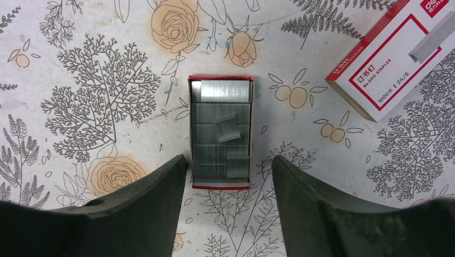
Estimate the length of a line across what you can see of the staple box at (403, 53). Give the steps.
Physical size ~ 3.8 cm
Edges: (374, 25), (425, 74)
Size in the image = sqrt((425 - 374)**2 + (74 - 25)**2) = 71 px
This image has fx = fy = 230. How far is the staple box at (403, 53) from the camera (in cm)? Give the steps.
Distance from the camera = focal length * physical size / size in the image = 230 * 3.8 / 71 = 12.3 cm
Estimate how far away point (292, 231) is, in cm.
9.9
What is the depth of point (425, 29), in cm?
11.6
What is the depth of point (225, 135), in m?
0.135
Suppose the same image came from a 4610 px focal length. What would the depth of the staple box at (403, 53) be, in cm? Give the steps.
Distance from the camera = focal length * physical size / size in the image = 4610 * 3.8 / 71 = 246.7 cm
